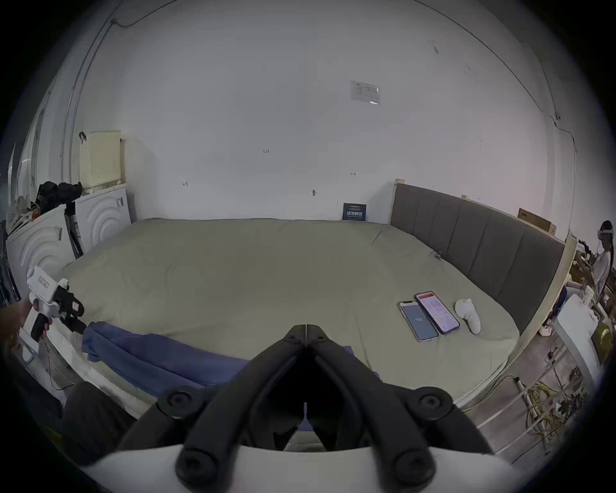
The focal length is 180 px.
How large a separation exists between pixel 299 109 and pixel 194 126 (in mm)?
757

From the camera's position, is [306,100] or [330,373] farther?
[306,100]

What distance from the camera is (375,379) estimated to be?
55 millimetres

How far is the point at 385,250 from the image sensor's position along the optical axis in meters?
0.774

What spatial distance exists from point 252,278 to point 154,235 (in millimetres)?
769

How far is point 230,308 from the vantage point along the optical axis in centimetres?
42.2

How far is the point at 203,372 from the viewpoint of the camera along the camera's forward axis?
248mm

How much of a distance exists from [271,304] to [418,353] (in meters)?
0.381

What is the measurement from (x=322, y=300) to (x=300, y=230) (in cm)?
57.7

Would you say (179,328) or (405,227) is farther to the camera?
(405,227)

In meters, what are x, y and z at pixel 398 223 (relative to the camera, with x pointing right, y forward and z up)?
(0.601, 1.113, 0.157)

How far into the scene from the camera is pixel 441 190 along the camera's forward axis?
4.150 ft

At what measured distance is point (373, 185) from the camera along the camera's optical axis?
1235 millimetres

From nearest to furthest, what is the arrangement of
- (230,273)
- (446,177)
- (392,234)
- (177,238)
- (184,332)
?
(184,332) < (230,273) < (177,238) < (392,234) < (446,177)

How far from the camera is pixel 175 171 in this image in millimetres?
1069

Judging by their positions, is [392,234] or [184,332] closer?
[184,332]

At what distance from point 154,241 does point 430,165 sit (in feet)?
6.444

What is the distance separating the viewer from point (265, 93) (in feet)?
3.029

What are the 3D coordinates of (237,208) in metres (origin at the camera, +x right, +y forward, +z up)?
(-0.506, 1.227, 0.275)

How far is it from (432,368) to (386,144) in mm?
1343

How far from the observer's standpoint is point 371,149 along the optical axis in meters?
1.128

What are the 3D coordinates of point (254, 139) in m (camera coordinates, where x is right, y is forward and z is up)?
(-0.359, 1.054, 0.716)

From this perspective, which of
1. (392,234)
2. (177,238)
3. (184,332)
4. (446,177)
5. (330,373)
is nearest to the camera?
(330,373)
